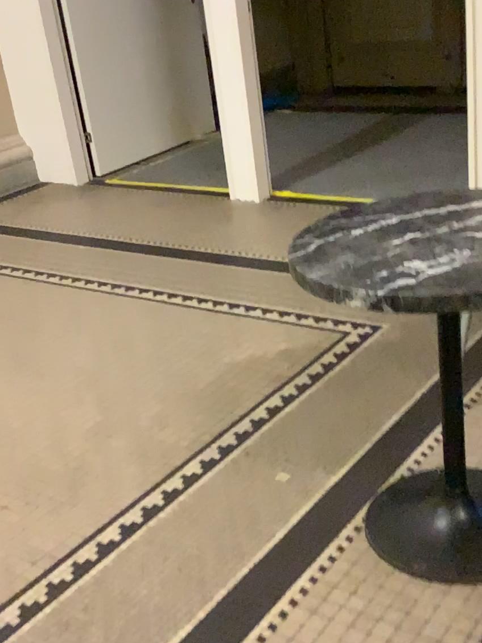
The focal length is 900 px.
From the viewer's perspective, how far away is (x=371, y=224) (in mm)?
1871

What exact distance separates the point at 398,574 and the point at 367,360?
103 cm

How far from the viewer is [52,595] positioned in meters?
2.04

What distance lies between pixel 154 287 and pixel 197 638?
2.06 meters

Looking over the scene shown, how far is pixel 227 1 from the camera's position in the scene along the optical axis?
14.9 ft

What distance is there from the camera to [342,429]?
253 cm

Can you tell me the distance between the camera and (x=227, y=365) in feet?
9.83

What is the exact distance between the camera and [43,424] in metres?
2.79

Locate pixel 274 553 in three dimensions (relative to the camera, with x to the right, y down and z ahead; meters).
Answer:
(0.08, 0.53, 2.08)

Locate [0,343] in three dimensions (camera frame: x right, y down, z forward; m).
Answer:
(-0.90, 0.08, 3.43)

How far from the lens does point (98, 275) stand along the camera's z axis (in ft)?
13.1

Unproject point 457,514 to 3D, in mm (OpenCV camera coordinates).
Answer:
(504, 449, 2076)

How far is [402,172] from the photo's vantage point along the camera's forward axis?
4.81 meters

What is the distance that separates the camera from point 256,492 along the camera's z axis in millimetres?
2310
